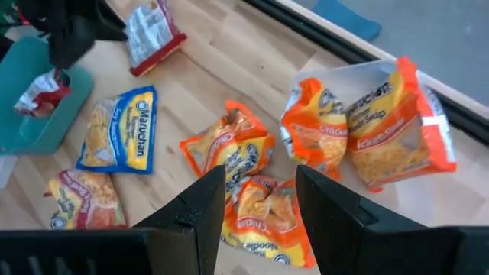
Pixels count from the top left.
Looking down from my wrist, is the red-and-silver noodle packet at 157,38 off to my left? Answer: yes
I need the distance from the fingertips to the orange packet at 313,129. Answer: 7.4 inches from the fingertips.
From the wrist camera, does the blue-and-yellow noodle packet at 119,138 show up left or right of the gripper? Answer: I'd say left.
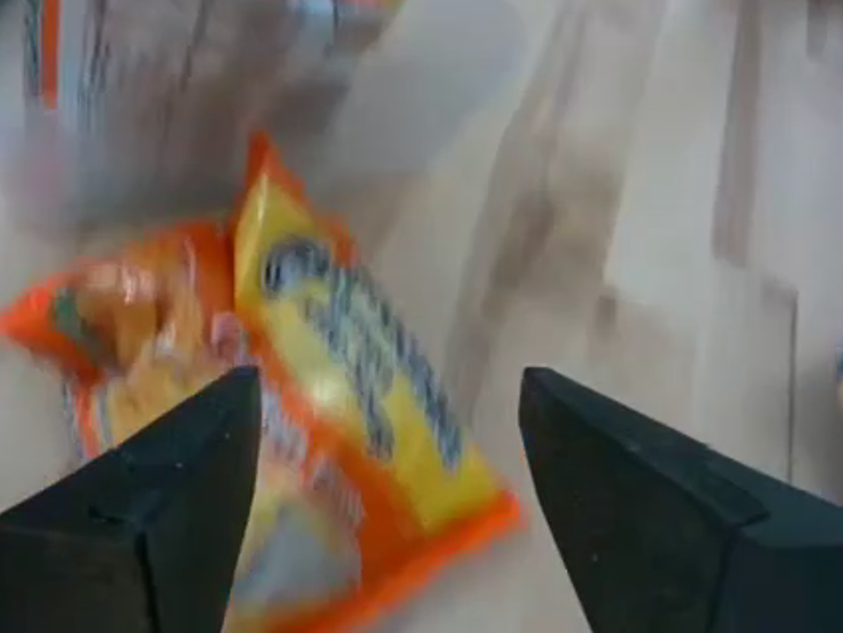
I need the distance from the fingertips to the red-and-yellow noodle packet at 375,455. Answer: 2.6 inches from the fingertips.
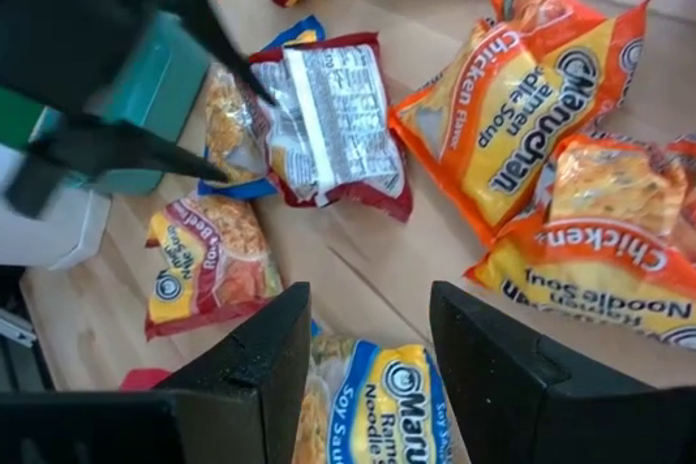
I need the distance from the fingertips to the orange noodle packet at 527,85. Answer: 6.6 inches from the fingertips.
